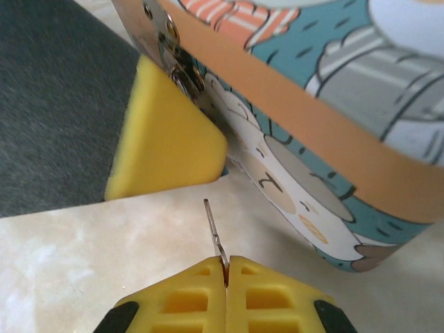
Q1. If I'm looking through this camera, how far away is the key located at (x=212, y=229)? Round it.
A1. 13 cm

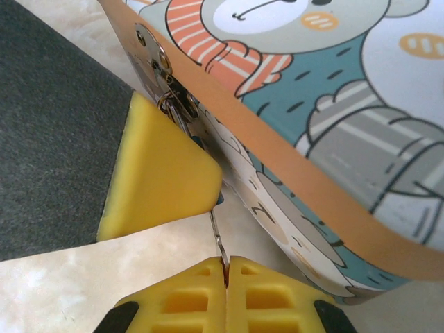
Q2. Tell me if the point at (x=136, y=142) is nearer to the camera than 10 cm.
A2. yes

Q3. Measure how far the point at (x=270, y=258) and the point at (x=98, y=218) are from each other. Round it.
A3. 8 cm

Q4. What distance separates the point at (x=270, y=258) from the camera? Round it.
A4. 12 cm

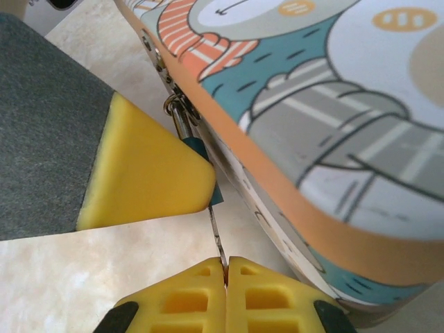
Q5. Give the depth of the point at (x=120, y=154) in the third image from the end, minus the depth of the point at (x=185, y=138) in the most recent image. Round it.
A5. -3 cm

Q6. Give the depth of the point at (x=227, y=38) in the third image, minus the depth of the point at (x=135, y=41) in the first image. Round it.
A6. -8 cm

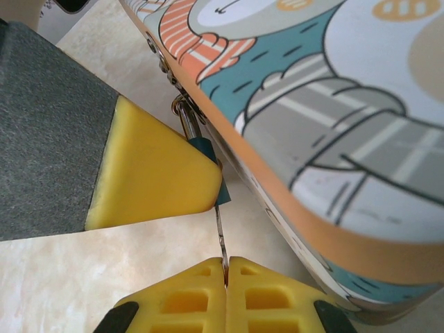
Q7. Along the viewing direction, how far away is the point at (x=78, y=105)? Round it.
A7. 7 cm

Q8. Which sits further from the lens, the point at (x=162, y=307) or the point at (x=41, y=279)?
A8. the point at (x=41, y=279)

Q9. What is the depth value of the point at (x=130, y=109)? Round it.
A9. 7 cm

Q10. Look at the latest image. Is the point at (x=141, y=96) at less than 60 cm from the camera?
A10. yes

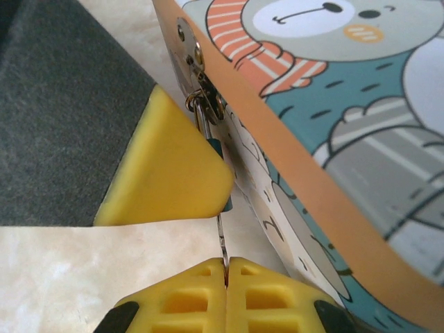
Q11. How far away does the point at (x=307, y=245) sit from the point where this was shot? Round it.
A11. 7 cm

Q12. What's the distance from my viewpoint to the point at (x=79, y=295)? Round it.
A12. 14 cm

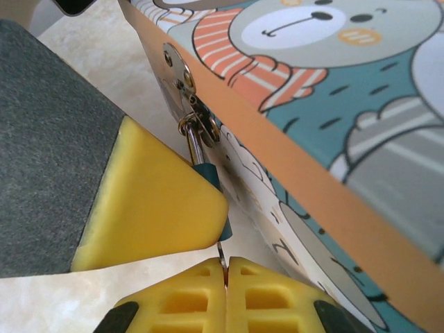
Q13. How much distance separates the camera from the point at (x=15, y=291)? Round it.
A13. 17 cm

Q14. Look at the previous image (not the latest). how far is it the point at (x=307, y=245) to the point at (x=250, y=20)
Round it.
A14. 6 cm

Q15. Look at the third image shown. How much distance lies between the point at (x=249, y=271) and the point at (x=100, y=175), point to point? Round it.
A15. 5 cm

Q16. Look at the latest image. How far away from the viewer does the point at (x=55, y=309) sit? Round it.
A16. 15 cm

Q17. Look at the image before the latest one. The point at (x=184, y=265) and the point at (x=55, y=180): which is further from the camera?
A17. the point at (x=184, y=265)

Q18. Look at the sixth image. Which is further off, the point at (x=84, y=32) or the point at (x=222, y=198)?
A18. the point at (x=84, y=32)

